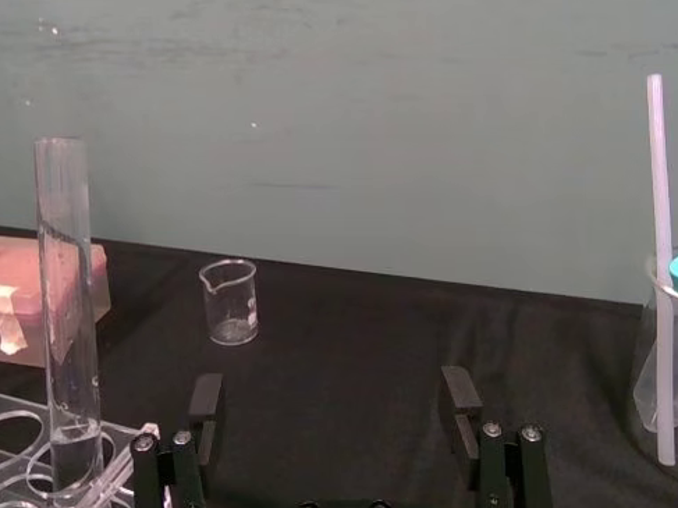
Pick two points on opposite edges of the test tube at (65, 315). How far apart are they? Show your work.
Physical size ~ 1.9 cm
Edges: (44, 316), (92, 314)
Size in pixels = sqrt((92 - 44)**2 + (316 - 314)**2) = 48 px
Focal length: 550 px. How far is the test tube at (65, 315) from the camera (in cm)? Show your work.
Distance = focal length * physical size / size in pixels = 550 * 1.9 / 48 = 21.8 cm
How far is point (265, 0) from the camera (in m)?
0.718
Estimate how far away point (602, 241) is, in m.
0.681
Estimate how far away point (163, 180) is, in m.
0.874
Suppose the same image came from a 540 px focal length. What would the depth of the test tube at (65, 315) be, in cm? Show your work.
Distance = focal length * physical size / size in pixels = 540 * 1.9 / 48 = 21.4 cm
